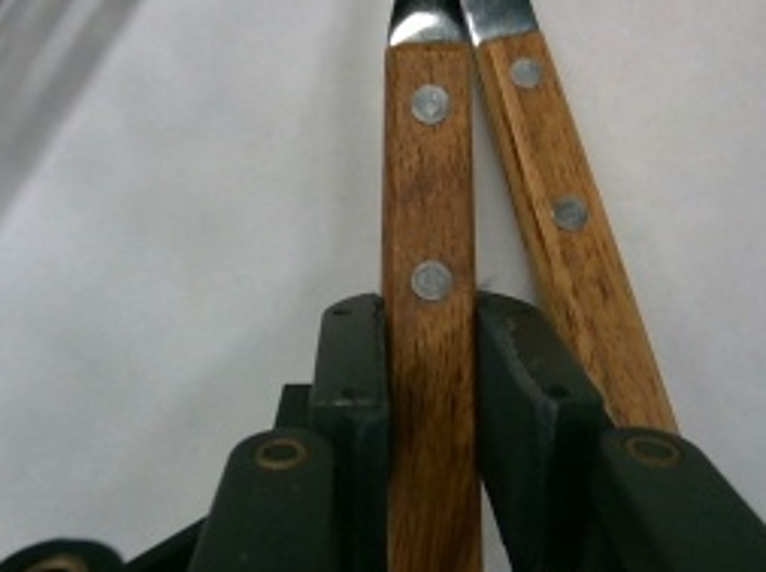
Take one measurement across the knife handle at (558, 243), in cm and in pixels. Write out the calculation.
Real size ≈ 1.4 cm
Opposite edges: (529, 254), (609, 226)
Apparent size = √((609 − 529)² + (254 − 226)²) = 85 px
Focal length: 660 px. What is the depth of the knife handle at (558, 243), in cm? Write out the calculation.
Distance from the camera = focal length × real size / apparent size = 660 × 1.4 / 85 = 10.9 cm
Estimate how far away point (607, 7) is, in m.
0.130
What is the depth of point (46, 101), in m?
0.133
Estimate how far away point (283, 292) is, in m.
0.124
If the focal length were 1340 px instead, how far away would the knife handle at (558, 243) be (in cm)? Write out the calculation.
Distance from the camera = focal length × real size / apparent size = 1340 × 1.4 / 85 = 22.1 cm
